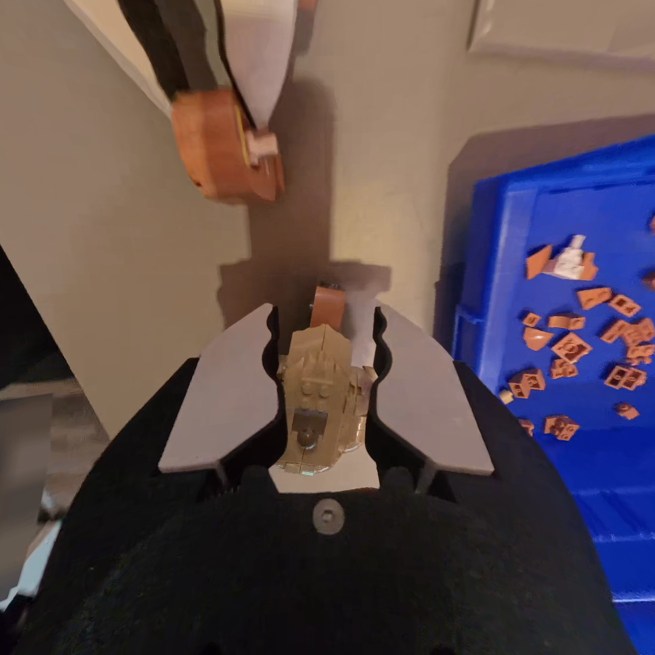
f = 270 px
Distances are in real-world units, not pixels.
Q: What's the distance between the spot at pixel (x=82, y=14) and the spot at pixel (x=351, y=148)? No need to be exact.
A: ~11 centimetres
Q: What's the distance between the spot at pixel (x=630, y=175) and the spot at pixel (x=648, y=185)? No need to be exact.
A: ~7 centimetres
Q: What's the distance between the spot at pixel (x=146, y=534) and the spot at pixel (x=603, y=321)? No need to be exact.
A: ~26 centimetres
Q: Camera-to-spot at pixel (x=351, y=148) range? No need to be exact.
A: ~15 centimetres
